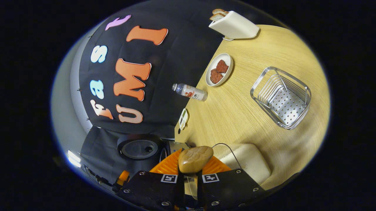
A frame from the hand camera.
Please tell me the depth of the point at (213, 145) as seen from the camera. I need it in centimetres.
35.4 cm.
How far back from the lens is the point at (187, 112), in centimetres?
Approximately 78.3 cm.
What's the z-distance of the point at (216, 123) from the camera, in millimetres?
Estimated at 389 mm.
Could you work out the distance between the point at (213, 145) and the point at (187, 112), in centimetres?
Roughly 46.2 cm.
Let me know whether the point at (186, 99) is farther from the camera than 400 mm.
yes
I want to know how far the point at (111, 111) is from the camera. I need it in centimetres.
Its depth is about 76.5 cm.
